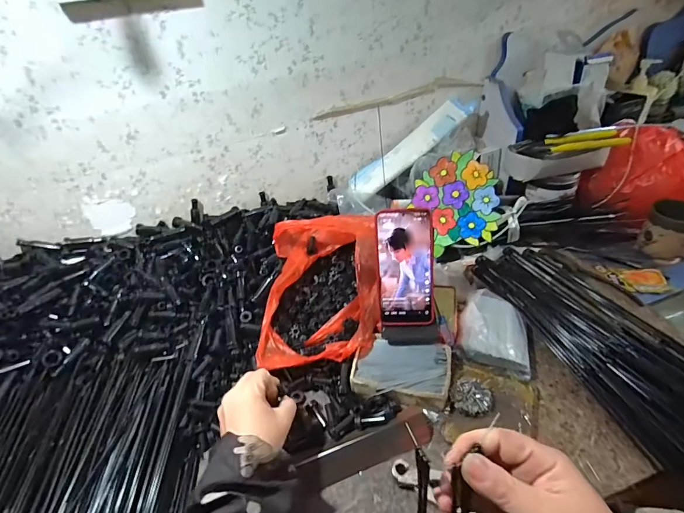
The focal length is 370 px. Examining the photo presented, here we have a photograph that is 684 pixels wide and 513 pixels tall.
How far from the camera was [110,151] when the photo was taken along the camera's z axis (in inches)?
25.71

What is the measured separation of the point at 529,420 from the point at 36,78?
2.825ft

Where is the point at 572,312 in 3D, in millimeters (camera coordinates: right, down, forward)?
(361, 87, 573)

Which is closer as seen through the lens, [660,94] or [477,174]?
[477,174]

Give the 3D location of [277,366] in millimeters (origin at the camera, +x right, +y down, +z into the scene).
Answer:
(-86, 148, 494)

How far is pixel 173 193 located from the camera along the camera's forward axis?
0.730 m

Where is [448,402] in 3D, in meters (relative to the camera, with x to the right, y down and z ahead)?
(0.138, 0.190, 0.475)

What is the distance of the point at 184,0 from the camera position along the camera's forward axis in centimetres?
57.0

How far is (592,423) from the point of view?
451mm

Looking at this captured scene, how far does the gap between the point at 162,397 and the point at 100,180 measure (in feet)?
1.399

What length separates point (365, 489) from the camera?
0.415m

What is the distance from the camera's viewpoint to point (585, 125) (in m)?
0.814

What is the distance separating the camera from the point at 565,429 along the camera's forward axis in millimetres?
448

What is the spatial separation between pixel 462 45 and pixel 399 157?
0.255 m

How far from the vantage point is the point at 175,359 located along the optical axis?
0.551 metres

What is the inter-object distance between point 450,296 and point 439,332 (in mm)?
83

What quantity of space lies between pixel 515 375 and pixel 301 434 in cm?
29.6

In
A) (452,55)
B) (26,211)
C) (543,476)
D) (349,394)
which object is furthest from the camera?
(452,55)

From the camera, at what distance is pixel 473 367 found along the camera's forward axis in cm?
52.2

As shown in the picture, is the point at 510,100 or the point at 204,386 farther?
the point at 510,100

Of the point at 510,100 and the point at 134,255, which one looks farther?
the point at 510,100

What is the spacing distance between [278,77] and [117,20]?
0.835 ft

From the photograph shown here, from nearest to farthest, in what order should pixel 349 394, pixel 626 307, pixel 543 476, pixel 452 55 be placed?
1. pixel 543 476
2. pixel 349 394
3. pixel 626 307
4. pixel 452 55
